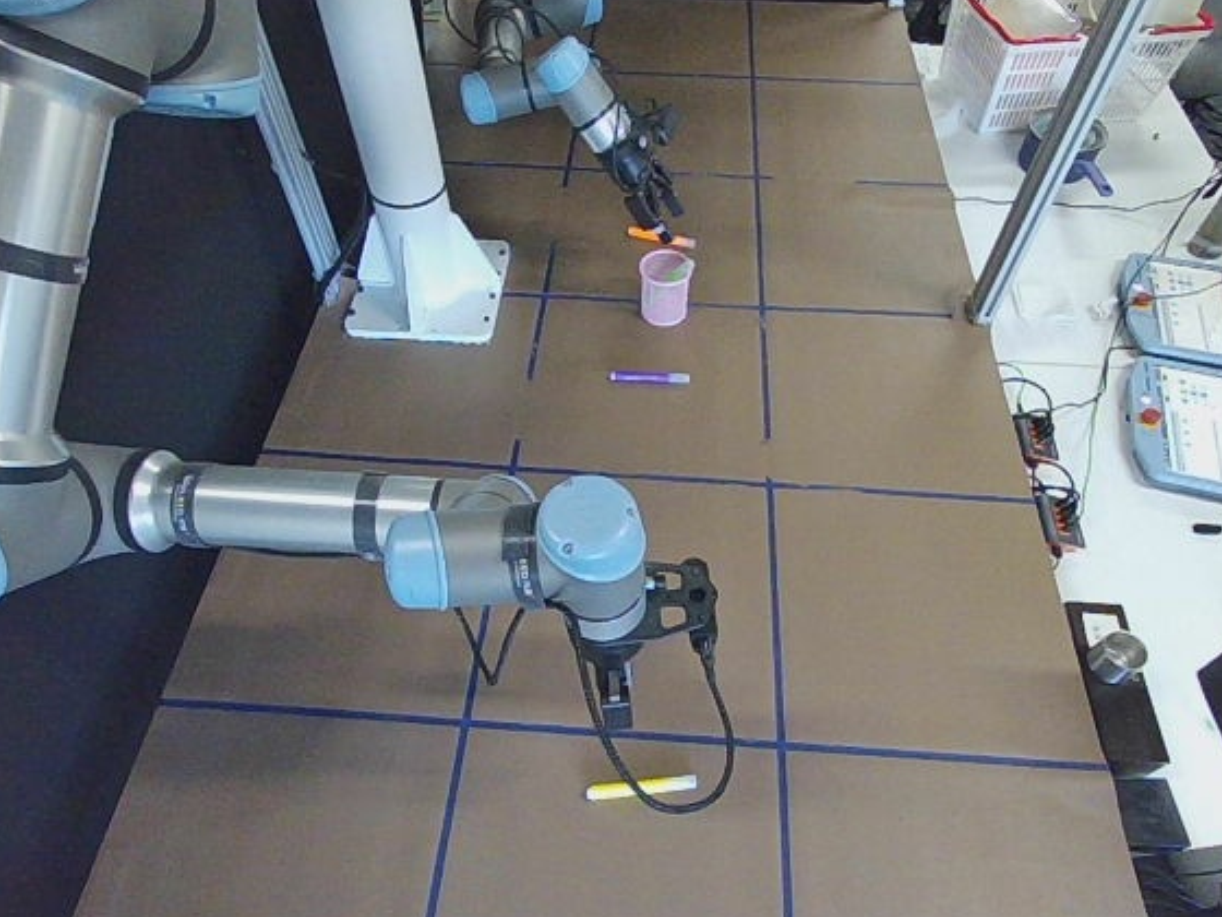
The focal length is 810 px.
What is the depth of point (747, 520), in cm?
119.9
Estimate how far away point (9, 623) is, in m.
0.885
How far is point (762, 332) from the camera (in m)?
1.430
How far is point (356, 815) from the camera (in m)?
0.958
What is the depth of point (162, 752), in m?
1.002
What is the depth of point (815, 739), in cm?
101.2
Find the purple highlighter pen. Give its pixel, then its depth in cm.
(618, 374), 136.0 cm
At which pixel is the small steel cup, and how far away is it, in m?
(1116, 656), 1.084 m
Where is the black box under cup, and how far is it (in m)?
(1124, 715), 1.068 m
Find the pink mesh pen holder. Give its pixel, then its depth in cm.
(664, 287), 139.6 cm
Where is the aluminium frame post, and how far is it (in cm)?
(1111, 22), 102.6 cm
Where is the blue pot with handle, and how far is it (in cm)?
(1094, 147), 185.0 cm
